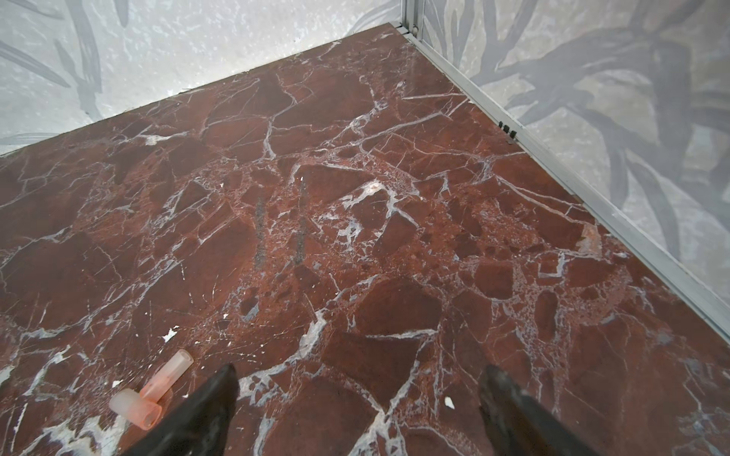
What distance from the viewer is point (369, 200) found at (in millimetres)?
282

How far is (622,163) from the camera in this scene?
0.274m

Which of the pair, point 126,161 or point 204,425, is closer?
point 204,425

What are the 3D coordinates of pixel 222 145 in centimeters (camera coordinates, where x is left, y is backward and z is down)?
(18.5, -35.8, -11.1)

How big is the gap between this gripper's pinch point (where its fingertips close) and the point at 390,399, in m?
0.120

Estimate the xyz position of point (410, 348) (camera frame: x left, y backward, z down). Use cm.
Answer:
(-4.4, -20.6, 8.9)

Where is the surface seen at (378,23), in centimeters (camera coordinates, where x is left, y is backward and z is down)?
(-4.7, -50.7, -38.3)

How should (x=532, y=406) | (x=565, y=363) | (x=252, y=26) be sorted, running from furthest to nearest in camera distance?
(x=252, y=26), (x=565, y=363), (x=532, y=406)

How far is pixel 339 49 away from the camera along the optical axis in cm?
44.8

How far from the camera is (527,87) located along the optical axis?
1.132ft

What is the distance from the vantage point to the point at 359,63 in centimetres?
42.1

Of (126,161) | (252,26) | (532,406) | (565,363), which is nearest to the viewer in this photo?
(532,406)

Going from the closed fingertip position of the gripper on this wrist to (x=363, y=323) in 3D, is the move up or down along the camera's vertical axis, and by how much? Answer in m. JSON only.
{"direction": "down", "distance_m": 0.025}

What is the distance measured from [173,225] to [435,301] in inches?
11.71

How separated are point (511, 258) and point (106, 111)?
0.659 metres

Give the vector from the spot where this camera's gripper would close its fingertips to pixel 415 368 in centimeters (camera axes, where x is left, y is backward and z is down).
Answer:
(-4.8, -10.4, 5.0)

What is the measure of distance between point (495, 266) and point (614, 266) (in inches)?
3.79

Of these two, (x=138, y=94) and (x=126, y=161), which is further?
(x=138, y=94)

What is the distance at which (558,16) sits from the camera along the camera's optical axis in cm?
28.4

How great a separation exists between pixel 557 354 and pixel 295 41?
57.5 centimetres

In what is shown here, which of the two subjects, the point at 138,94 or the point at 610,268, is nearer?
the point at 610,268

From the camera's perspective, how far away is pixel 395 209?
10.73 inches

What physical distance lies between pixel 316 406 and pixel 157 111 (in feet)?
1.577

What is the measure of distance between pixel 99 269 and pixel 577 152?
56.7 cm

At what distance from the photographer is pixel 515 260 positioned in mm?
231

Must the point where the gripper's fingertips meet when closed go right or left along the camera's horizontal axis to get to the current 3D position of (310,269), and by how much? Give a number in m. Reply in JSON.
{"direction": "left", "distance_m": 0.042}

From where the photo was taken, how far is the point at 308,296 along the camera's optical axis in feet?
0.778
